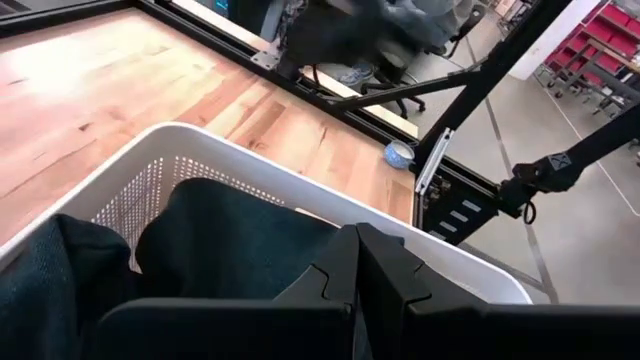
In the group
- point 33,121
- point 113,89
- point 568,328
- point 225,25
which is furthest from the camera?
point 225,25

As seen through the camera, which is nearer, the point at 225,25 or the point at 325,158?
the point at 325,158

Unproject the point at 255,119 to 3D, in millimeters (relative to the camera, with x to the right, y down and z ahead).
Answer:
(-132, -125, 644)

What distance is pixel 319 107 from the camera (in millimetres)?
783

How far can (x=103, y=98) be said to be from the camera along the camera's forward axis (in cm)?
50.6

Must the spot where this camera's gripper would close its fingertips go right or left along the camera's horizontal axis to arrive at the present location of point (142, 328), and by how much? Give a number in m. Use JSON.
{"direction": "left", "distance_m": 0.029}

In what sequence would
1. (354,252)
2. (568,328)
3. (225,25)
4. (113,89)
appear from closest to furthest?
(568,328)
(354,252)
(113,89)
(225,25)

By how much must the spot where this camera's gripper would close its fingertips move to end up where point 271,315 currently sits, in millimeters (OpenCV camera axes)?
(-16, -5, -75)

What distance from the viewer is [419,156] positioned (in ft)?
2.468

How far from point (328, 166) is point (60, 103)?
0.438 metres

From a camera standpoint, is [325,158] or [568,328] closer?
[568,328]

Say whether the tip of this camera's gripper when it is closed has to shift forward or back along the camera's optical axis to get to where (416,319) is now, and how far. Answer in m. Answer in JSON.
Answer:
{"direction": "back", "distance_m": 0.056}

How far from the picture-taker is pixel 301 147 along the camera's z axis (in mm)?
649

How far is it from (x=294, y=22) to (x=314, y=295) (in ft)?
2.208

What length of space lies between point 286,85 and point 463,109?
0.395m

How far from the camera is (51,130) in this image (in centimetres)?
42.7

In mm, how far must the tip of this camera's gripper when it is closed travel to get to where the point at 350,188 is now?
519

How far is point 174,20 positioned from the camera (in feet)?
2.428

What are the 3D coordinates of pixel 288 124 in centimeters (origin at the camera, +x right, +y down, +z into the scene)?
(-7.1, -12.2, 68.2)

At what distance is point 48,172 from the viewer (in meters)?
0.386

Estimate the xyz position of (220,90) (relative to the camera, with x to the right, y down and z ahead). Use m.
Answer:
(-0.207, -0.188, 0.659)

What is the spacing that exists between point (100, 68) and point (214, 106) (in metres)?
0.193

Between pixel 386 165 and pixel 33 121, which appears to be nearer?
pixel 33 121

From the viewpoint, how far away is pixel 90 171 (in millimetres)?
411

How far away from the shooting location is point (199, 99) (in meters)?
0.609

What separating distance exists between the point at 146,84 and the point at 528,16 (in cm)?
66.1
